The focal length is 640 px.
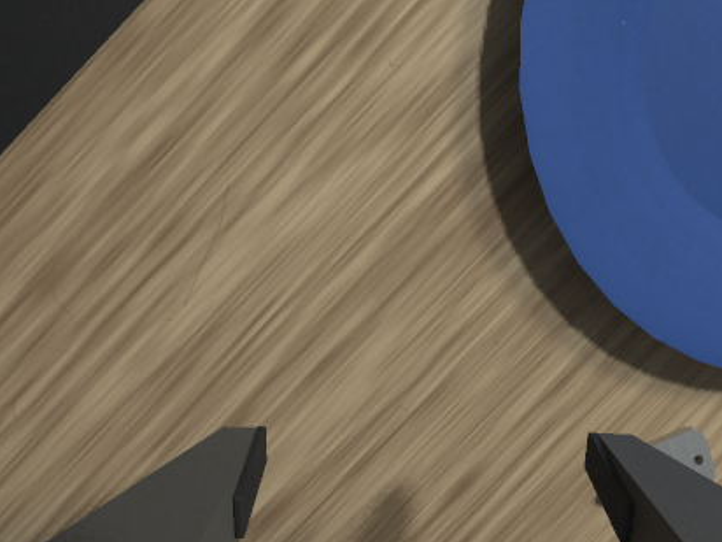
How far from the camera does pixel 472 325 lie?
21.5cm

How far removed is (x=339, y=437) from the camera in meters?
0.219

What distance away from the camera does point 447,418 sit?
0.221m

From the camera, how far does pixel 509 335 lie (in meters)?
0.217

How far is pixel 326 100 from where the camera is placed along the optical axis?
7.64 inches

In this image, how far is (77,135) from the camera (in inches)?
7.47

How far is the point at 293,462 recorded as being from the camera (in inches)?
8.63

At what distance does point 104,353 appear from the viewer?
0.672 ft
